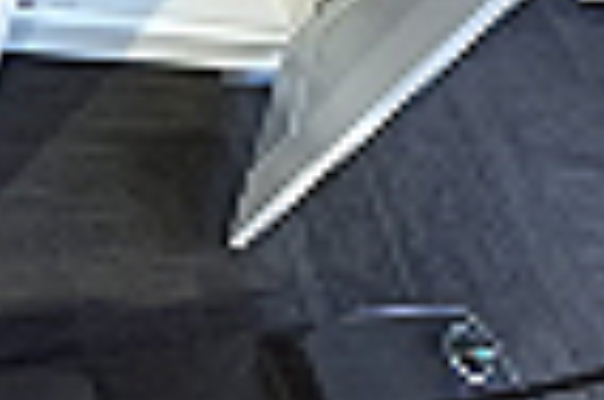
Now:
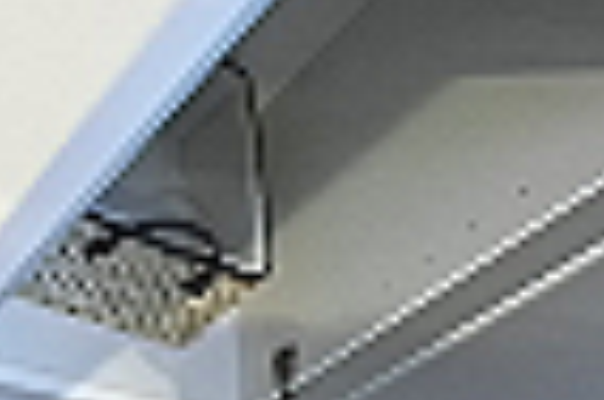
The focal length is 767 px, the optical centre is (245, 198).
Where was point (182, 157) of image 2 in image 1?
out of view
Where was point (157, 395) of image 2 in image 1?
[216, 21]
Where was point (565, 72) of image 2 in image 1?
out of view
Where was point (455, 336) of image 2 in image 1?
out of view
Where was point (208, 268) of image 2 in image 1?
out of view
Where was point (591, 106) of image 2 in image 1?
out of view
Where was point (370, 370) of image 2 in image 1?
out of view
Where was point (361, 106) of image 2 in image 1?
out of view
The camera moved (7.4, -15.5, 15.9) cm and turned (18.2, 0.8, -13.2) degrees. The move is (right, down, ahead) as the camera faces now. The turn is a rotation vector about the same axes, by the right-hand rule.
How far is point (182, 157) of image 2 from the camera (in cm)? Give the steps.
In image 1: out of view, so can't triangulate
Depth ≈ 120.3 cm
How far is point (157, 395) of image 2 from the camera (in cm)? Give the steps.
In image 1: (216, 21)
Lens distortion: small
Corrected for the turn = (216, 21) rotated by (-18.2, -0.8, 13.2) degrees = (219, 263)
Parallax in y = 263 - 395 = -132 px
Pixels from centre = 263 - 198 = 65 px
Depth = (focal length · move down - pixels from centre · move ahead) / parallax = (767 · (-15.5) - 65 · 15.9) / (-132) = (-11888.5 - 1033.5) / (-132) = -12922 / (-132) = 97.9 cm
